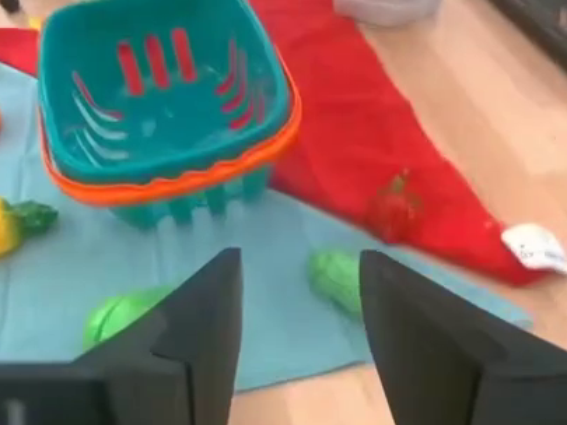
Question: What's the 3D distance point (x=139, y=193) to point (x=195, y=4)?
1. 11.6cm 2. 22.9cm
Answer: 2

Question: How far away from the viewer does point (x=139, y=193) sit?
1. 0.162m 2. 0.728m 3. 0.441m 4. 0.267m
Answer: 4

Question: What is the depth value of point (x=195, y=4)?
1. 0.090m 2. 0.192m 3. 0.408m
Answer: 3

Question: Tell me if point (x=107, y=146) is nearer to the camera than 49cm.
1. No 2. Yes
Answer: 2

